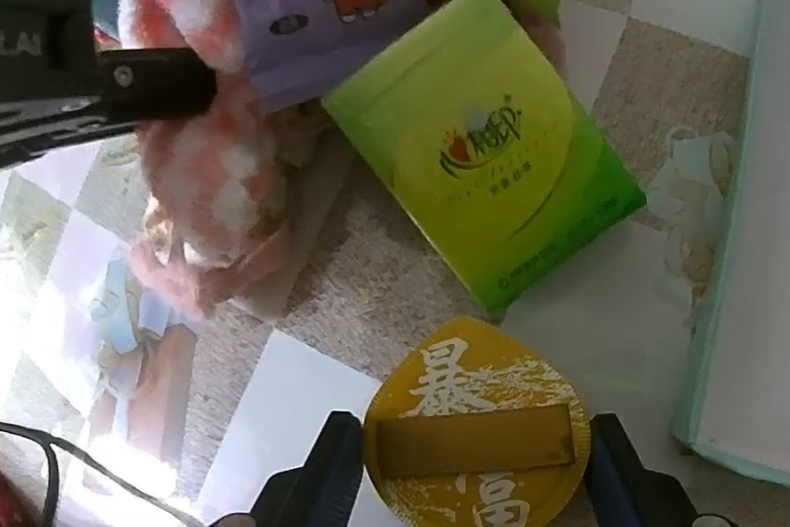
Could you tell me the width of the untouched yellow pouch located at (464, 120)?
around 2.4 inches
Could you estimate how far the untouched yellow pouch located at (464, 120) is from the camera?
around 4.5 inches
